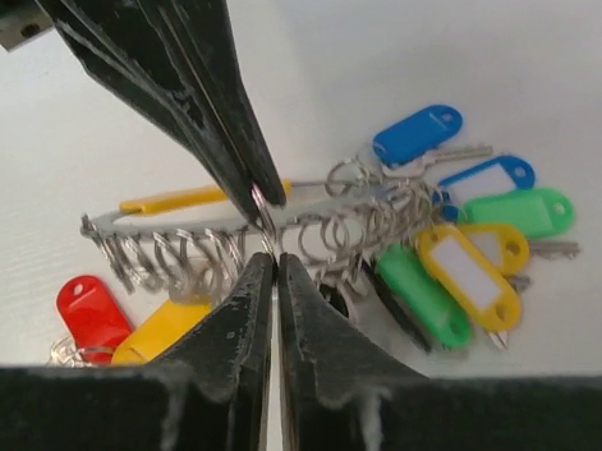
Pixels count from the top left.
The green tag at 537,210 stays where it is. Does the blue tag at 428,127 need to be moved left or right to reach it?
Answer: Right
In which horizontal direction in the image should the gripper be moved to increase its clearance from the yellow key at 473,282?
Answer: Left
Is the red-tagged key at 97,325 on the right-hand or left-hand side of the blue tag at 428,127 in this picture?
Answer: Left
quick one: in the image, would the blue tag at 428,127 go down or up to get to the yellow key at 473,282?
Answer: Down
